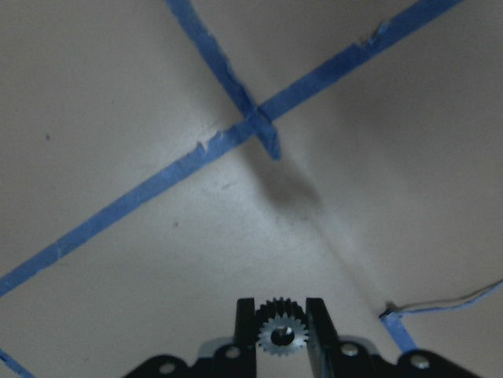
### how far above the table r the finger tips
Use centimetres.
5.1

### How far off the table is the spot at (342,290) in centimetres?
0.0

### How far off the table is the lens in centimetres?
17.3

